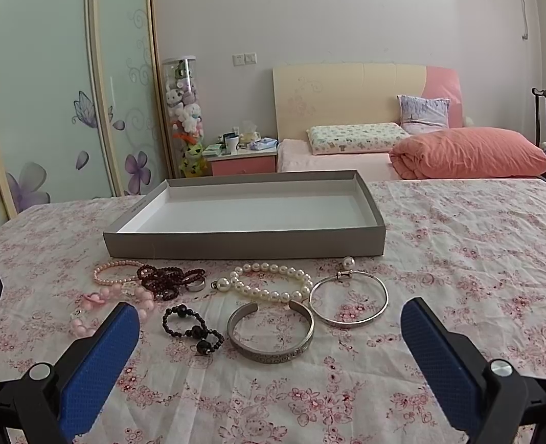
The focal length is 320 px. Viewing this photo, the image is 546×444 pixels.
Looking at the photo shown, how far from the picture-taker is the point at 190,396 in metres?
0.18

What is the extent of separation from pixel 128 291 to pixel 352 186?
364 millimetres

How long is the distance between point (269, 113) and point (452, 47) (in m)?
1.65

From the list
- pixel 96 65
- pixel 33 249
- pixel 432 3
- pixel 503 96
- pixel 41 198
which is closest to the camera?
pixel 33 249

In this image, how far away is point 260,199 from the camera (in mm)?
495

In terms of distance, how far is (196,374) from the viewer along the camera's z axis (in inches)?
7.95

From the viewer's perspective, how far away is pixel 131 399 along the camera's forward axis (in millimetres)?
179

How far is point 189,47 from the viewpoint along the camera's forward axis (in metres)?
2.10

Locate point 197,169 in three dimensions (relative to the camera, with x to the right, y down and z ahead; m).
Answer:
(-0.557, -0.387, 2.250)

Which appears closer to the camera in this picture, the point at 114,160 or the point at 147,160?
the point at 114,160

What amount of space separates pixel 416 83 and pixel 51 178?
8.022ft

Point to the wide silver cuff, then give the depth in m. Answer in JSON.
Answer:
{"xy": [271, 333], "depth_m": 0.238}

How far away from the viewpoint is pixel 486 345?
18.8 centimetres

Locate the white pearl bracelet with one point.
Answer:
(271, 284)

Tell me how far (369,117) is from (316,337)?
2.26 metres

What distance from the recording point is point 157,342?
0.23 meters

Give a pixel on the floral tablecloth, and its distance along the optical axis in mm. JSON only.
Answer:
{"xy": [323, 417], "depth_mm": 165}

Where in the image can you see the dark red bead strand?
(169, 276)

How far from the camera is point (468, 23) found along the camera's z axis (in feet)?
6.18

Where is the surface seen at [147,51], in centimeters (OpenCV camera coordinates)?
(-94.0, -127.0, 197.8)

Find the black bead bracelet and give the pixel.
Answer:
(192, 330)

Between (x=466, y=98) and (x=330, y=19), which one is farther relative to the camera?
(x=466, y=98)

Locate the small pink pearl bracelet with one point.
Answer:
(113, 272)
